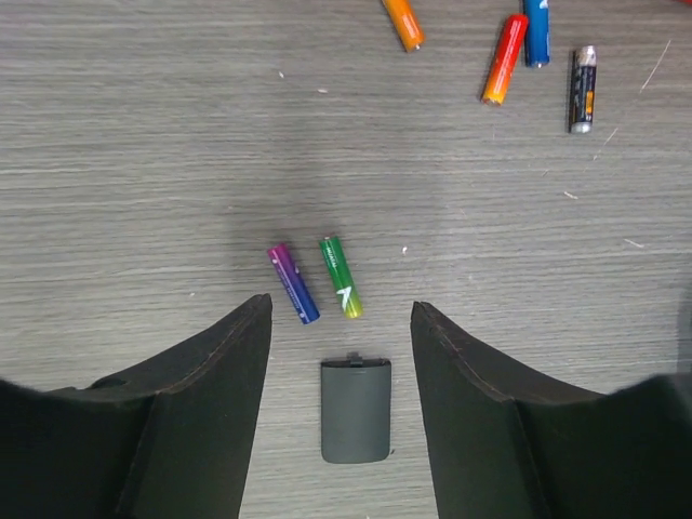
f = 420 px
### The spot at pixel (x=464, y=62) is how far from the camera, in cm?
Roughly 21.5 centimeters.

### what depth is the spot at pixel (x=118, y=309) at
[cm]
It's about 21.6 centimeters away.

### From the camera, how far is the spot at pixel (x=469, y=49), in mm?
Looks like 214 millimeters.

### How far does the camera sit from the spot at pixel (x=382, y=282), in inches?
About 8.9 inches.

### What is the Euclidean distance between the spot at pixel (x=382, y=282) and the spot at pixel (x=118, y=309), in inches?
Close to 5.4 inches.

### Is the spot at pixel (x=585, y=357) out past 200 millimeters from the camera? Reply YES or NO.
YES

